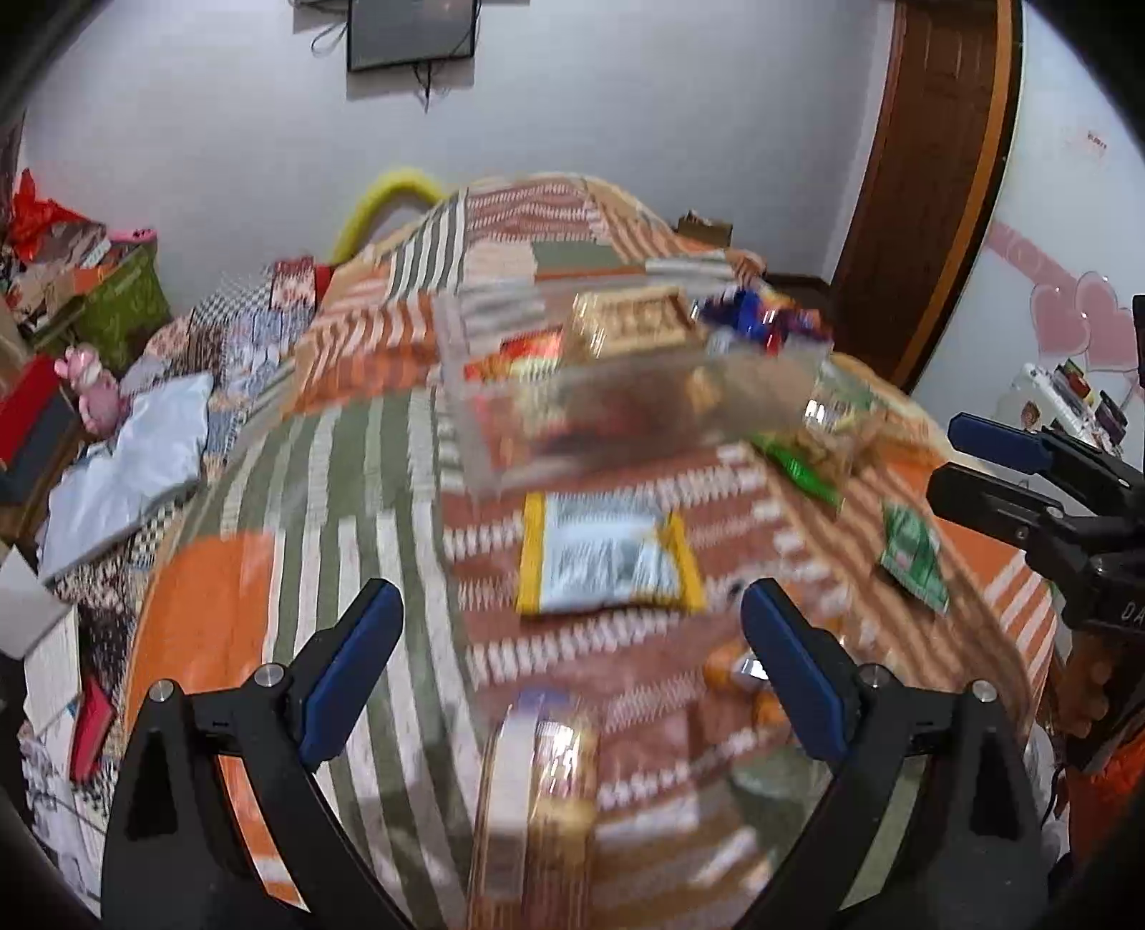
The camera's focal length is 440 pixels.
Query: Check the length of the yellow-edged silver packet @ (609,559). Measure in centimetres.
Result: Approx. 8.7cm
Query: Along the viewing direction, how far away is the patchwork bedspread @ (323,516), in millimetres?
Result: Approx. 228mm
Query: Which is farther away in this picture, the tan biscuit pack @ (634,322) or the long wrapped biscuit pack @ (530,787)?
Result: The tan biscuit pack
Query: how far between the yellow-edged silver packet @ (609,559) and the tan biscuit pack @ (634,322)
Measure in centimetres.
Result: Approx. 12.0cm
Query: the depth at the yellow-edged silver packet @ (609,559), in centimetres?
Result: Approx. 19.6cm
